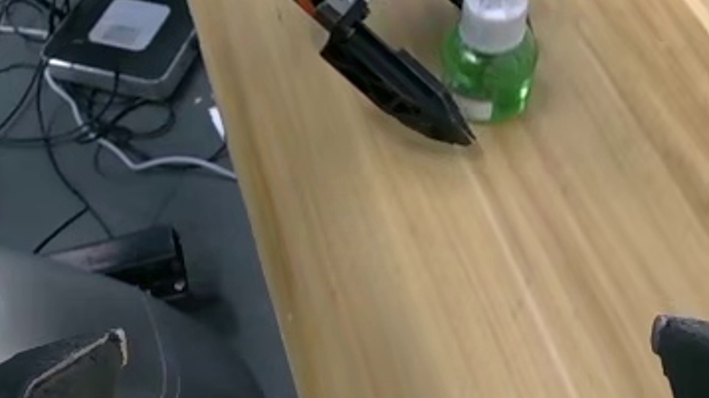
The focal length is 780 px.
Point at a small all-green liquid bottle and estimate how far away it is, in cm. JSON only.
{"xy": [492, 50], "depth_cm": 32.8}
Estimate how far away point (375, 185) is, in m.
0.333
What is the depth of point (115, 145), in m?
1.204
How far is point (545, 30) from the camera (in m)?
0.376
